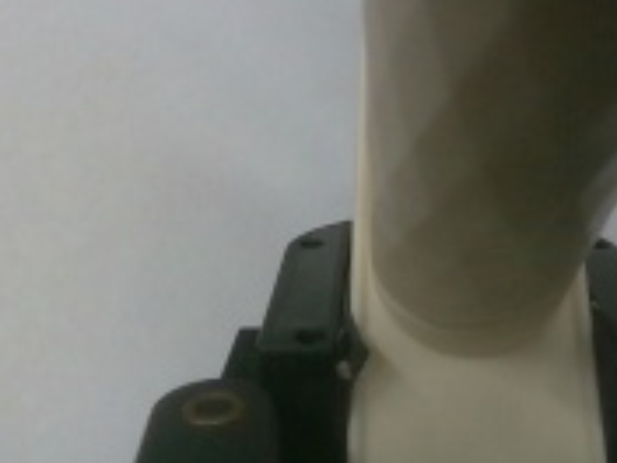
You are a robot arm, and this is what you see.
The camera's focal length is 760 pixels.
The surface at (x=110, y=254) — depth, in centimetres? 20.3 cm from the camera.
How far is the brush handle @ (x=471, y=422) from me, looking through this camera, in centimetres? Close to 7.7 cm.
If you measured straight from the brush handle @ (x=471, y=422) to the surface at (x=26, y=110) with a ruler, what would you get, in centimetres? I get 18.7 cm.
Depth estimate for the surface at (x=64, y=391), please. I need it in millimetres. 185 mm from the camera.
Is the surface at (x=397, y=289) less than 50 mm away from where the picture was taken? nope
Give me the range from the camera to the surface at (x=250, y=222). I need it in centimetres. It's 20.6 cm away.
